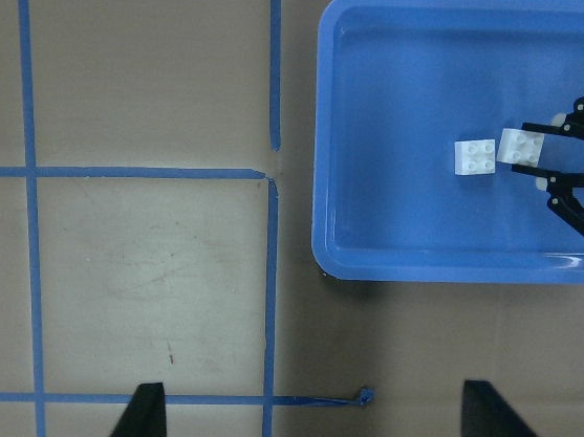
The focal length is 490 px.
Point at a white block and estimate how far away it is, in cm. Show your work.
Pixel: (475, 155)
Endpoints: (455, 157), (494, 157)
Apparent size = 494 − 455 = 39 px
True size ≈ 3.6 cm
Depth = focal length × true size ÷ apparent size = 490 × 3.6 ÷ 39 = 45.2 cm
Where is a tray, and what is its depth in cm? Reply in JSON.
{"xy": [424, 71], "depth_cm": 47.5}
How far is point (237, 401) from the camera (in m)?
0.518
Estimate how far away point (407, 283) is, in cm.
50.3
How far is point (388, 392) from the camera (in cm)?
51.8
